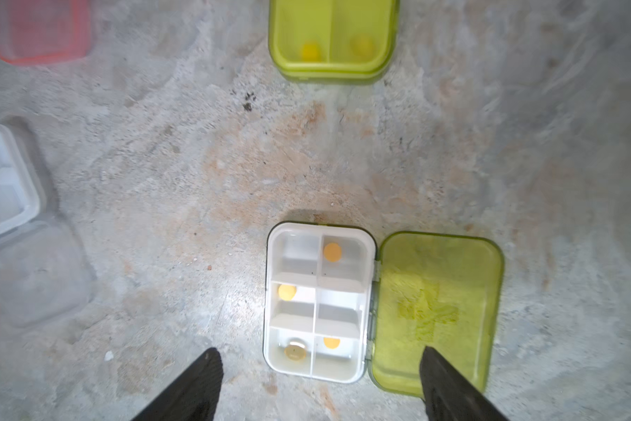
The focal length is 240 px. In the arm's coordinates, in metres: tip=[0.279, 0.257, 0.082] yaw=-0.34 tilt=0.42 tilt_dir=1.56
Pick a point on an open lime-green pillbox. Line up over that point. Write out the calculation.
Open lime-green pillbox: pixel (319, 302)
Going straight down, the gripper lands at: (333, 294)
Error right in the picture ≈ -0.010 m
Error up in the picture ≈ -0.006 m
Picture right, in the arm's axes = (cos(yaw), sin(yaw)) = (cos(-0.34), sin(-0.34)) = (0.943, -0.333)
Picture up, in the arm's axes = (-sin(yaw), cos(yaw)) = (0.333, 0.943)
Move = error right · picture right + error up · picture up = -0.010 · (0.943, -0.333) + (-0.006) · (0.333, 0.943) = (-0.011, -0.002) m
New position = tip + move = (0.279, 0.257) + (-0.011, -0.002) = (0.268, 0.255) m
Length of the move = √((-0.011)² + (-0.002)²) = 0.011 m
Lined up before moving (within 0.02 m)? 0.011 < 0.02, so yes
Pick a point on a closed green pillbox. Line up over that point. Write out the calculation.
Closed green pillbox: pixel (333, 38)
Going straight down, the gripper lands at: (333, 294)
Error right in the picture ≈ 0.002 m
Error up in the picture ≈ 0.143 m
Picture right, in the arm's axes = (cos(yaw), sin(yaw)) = (cos(-0.34), sin(-0.34)) = (0.943, -0.333)
Picture up, in the arm's axes = (-sin(yaw), cos(yaw)) = (0.333, 0.943)
Move = error right · picture right + error up · picture up = 0.002 · (0.943, -0.333) + 0.143 · (0.333, 0.943) = (0.050, 0.134) m
New position = tip + move = (0.279, 0.257) + (0.050, 0.134) = (0.329, 0.391) m
Length of the move = √(0.050² + 0.134²) = 0.143 m
Lined up before moving (within 0.02 m)? 0.143 ≥ 0.02, so no
